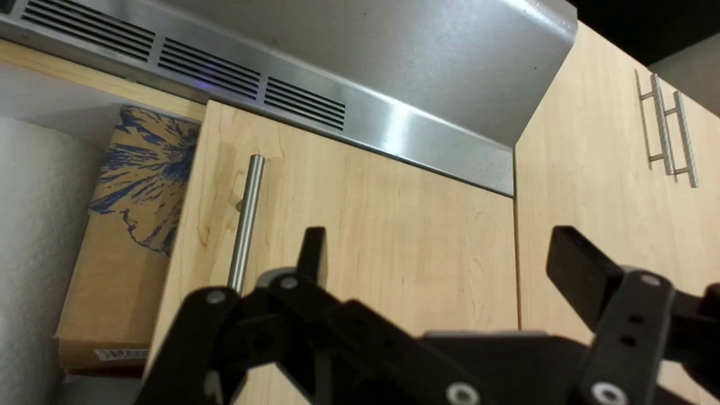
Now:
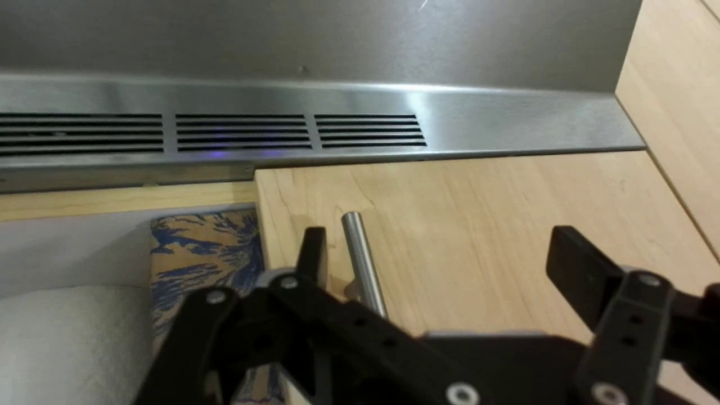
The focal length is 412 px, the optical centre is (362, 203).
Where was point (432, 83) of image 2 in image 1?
[369, 87]
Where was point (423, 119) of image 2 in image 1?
[349, 111]
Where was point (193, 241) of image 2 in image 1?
[147, 131]
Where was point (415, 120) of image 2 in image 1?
[343, 109]
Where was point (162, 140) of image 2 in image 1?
[148, 53]
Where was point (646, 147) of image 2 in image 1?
[514, 197]
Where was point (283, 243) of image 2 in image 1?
[207, 157]
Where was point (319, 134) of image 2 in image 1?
[266, 92]
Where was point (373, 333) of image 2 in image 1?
on the gripper
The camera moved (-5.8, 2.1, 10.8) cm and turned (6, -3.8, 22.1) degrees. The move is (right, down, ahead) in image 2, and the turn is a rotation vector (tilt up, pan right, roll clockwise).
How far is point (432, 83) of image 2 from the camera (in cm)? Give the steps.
Same point in image 1: (369, 87)
Lens distortion: small
Corrected for the turn = (369, 87) rotated by (-6, 3.8, -22.1) degrees = (360, 132)
Shift in x = 360 - 432 = -72 px
Pixels from centre = 360 - 362 = -2 px
Depth = (focal length · move right - pixels from centre · move ahead) / shift = (412 · (-5.8) - (-2) · 10.8) / (-72) = (-2389.6 - (-21.6)) / (-72) = -2368 / (-72) = 32.9 cm
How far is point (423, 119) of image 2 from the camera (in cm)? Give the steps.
Same point in image 1: (349, 111)
Lens distortion: small
Corrected for the turn = (349, 111) rotated by (-6, 3.8, -22.1) degrees = (351, 161)
Shift in x = 351 - 423 = -72 px
Pixels from centre = 351 - 362 = -11 px
Depth = (focal length · move right - pixels from centre · move ahead) / shift = (412 · (-5.8) - (-11) · 10.8) / (-72) = (-2389.6 - (-118.8)) / (-72) = -2270.8 / (-72) = 31.5 cm
